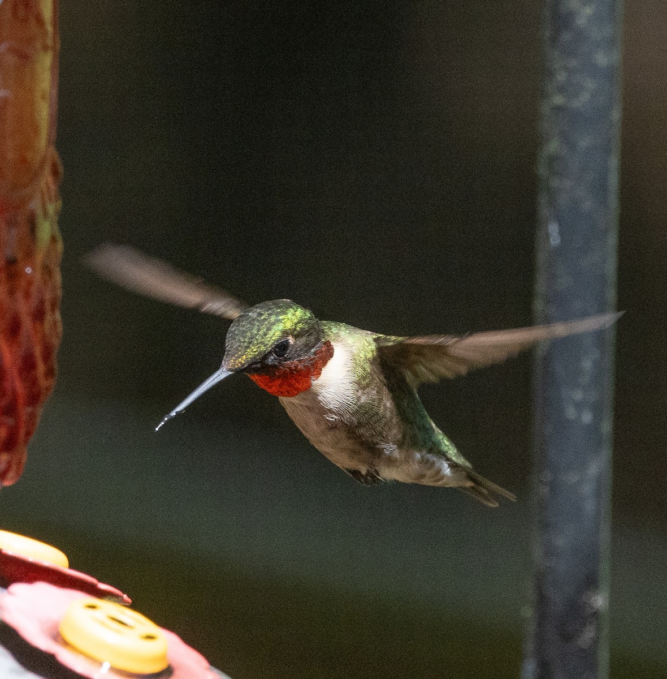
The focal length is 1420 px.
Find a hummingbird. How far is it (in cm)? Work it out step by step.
Location: (342, 374)
Edge pixels: (90, 264), (514, 496)
Apparent size = √((514 − 90)² + (496 − 264)²) = 483 px
Physical size ≈ 9.0 cm
Distance = focal length × physical size ÷ apparent size = 1420 × 9.0 ÷ 483 = 26.5 cm
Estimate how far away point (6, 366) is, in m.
0.267
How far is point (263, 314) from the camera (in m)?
0.230
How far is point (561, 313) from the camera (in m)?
0.209
